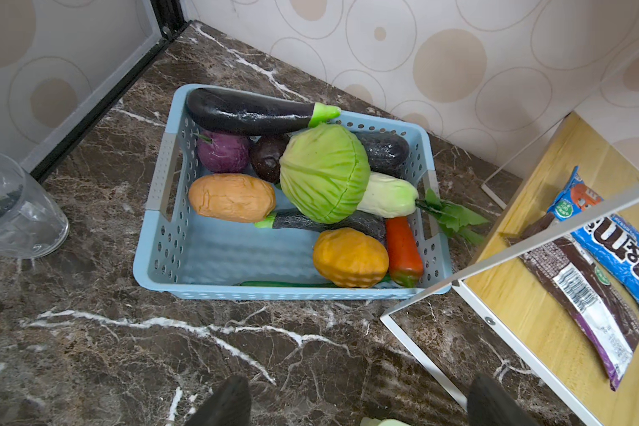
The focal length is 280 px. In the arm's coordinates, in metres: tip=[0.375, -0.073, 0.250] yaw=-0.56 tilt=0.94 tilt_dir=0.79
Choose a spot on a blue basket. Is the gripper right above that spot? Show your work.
Blue basket: pixel (160, 249)
Going straight down, the gripper lands at: (289, 383)
Gap right in the image ≈ -0.127 m
Gap up in the image ≈ 0.103 m
Image right, in the arm's axes = (cos(yaw), sin(yaw)) = (cos(-0.56), sin(-0.56)) = (0.847, -0.531)
Image up, in the arm's axes = (-sin(yaw), cos(yaw)) = (0.531, 0.847)
Move = gap right · image right + gap up · image up = -0.127 · (0.847, -0.531) + 0.103 · (0.531, 0.847) = (-0.053, 0.155) m
Target = tip + move = (0.375, -0.073) + (-0.053, 0.155) = (0.322, 0.082) m
Length of the move = √((-0.053)² + 0.155²) = 0.164 m
Lined up (within 0.02 m)? 0.164 ≥ 0.02, so no
